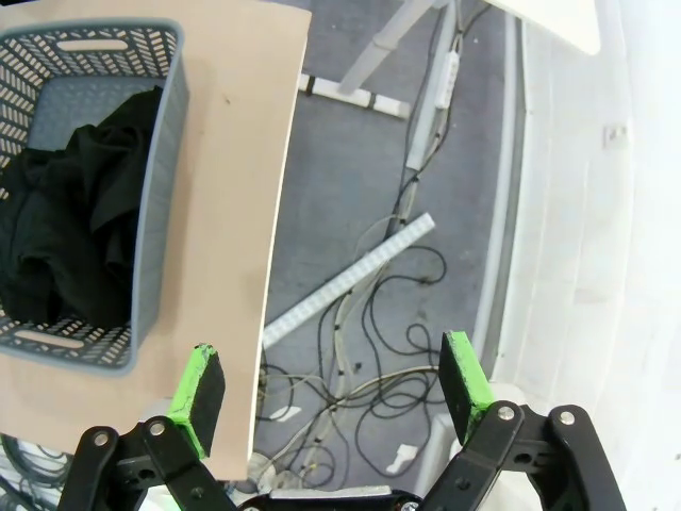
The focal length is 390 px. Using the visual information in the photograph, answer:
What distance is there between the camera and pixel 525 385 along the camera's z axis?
1.279 m

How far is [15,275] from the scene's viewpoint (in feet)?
0.879

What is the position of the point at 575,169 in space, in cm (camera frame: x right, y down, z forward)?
(81.5, -33.3, 115.5)

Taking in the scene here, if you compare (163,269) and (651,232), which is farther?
(651,232)

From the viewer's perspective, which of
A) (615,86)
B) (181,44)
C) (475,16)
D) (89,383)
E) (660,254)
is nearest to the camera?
(181,44)

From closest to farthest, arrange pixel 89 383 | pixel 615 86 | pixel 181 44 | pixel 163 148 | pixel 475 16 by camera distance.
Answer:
pixel 181 44 < pixel 163 148 < pixel 89 383 < pixel 615 86 < pixel 475 16

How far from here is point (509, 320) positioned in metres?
1.428

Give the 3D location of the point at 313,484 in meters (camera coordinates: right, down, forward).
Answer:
(-0.112, 0.886, 1.396)

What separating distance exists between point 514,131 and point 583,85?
15.34 inches

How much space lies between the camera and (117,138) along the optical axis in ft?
0.990

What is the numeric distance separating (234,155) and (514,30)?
65.91 inches

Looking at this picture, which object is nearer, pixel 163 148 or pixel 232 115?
pixel 163 148

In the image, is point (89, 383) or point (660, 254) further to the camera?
point (660, 254)

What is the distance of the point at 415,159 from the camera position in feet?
4.582

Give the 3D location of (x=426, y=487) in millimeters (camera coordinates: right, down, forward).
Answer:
(380, 990, 1516)

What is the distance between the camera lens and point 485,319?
148.2 centimetres

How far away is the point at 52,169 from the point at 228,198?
19.0 centimetres

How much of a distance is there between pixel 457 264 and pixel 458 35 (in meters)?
0.969

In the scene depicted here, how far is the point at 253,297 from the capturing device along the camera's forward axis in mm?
418

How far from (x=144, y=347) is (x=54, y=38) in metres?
0.346

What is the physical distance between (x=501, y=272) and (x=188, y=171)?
1.353 metres

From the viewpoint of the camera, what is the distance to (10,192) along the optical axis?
278 millimetres

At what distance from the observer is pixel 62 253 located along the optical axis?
25.7 cm
